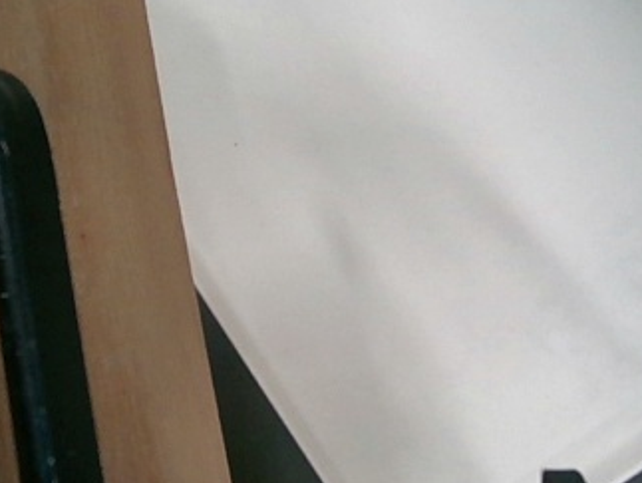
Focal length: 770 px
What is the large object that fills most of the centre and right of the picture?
A plain white sheet or panel
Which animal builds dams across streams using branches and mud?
The beaver
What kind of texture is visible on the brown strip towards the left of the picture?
Faint wood grain
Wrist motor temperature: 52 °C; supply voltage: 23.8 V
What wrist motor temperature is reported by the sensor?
52 °C
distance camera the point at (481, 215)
Around 36.4 cm.
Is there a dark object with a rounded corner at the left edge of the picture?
Yes, a dark object with a rounded corner is at the left edge.
